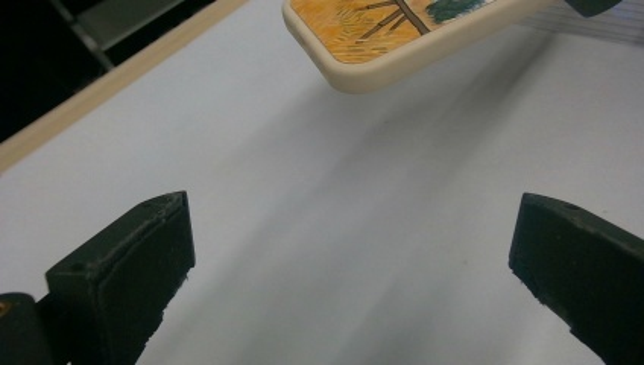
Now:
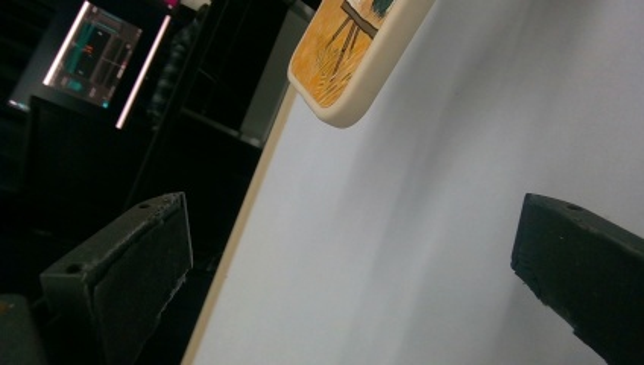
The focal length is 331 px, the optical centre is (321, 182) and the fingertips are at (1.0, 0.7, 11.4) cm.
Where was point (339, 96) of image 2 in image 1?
[366, 61]
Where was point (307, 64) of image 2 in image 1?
[321, 11]
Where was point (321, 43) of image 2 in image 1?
[348, 2]
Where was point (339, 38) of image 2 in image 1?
[376, 12]
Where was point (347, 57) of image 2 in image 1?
[384, 32]
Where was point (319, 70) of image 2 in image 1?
[340, 25]
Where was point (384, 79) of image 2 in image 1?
[409, 74]
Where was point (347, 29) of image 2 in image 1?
[388, 10]
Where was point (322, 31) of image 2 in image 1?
out of view
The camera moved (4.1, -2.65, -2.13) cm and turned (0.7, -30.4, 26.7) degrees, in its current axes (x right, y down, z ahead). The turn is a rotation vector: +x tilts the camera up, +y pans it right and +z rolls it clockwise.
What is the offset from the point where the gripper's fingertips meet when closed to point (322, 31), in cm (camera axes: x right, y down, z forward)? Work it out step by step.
Same point in image 1: out of view, so can't triangulate
Estimated depth ~ 15.6 cm
Right of the camera = (x - centre x) * depth / focal length = (322 - 321) * 15.6 / 331 = 0.0 cm
Down from the camera = (y - centre y) * depth / focal length = (31 - 182) * 15.6 / 331 = -7.1 cm
From the fingertips = (right, down, depth) - fingertips = (0.0, -7.1, 15.6) - (1.0, 0.7, 11.4) = (-1.0, -7.8, 4.2) cm
Between the fingers? no
